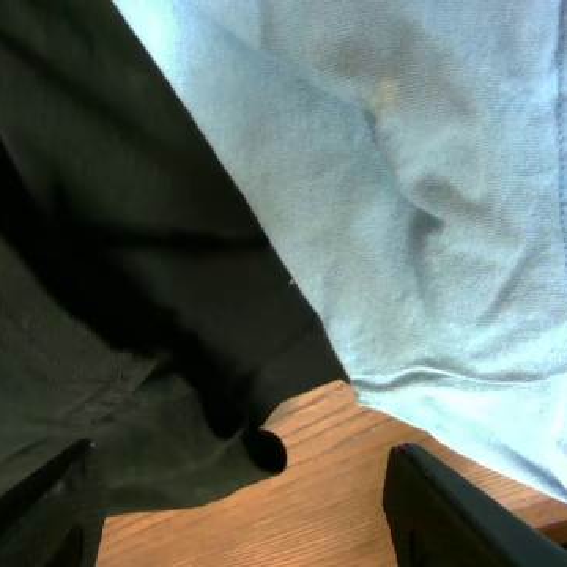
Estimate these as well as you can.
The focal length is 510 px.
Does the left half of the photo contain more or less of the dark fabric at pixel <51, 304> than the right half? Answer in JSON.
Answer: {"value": "more"}
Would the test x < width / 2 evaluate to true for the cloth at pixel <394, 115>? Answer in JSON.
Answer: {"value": "no"}
